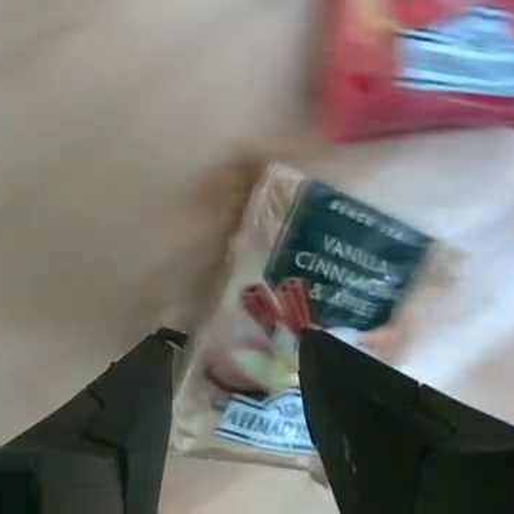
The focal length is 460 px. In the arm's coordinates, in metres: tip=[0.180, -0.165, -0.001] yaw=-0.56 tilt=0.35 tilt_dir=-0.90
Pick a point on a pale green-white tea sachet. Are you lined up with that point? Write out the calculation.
Pale green-white tea sachet: pixel (329, 314)
Going straight down, the gripper lands at: (230, 339)
Error right in the picture ~ 0.026 m
Error up in the picture ~ 0.001 m
Picture right, in the arm's axes = (cos(yaw), sin(yaw)) = (cos(-0.56), sin(-0.56)) = (0.847, -0.531)
Picture up, in the arm's axes = (-sin(yaw), cos(yaw)) = (0.531, 0.847)
Move = error right * picture right + error up * picture up = 0.026 * (0.847, -0.531) + 0.001 * (0.531, 0.847) = (0.023, -0.013) m
New position = tip + move = (0.180, -0.165) + (0.023, -0.013) = (0.203, -0.178) m
Length of the move = sqrt(0.023**2 + (-0.013)**2) = 0.026 m
Lined up (within 0.02 m)? 0.026 >= 0.02, so no
